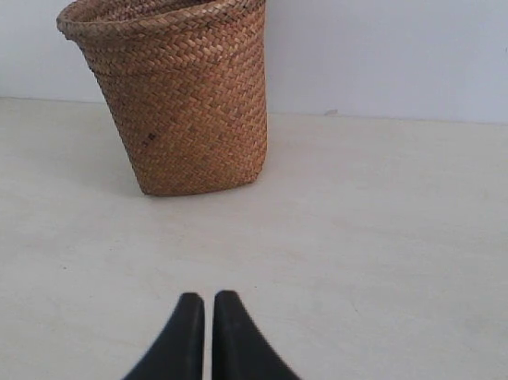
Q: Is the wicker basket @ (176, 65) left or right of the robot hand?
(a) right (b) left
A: b
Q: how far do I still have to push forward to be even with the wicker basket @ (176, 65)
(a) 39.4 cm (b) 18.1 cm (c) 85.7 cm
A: a
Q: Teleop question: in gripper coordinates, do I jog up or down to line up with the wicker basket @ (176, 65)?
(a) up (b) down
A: a
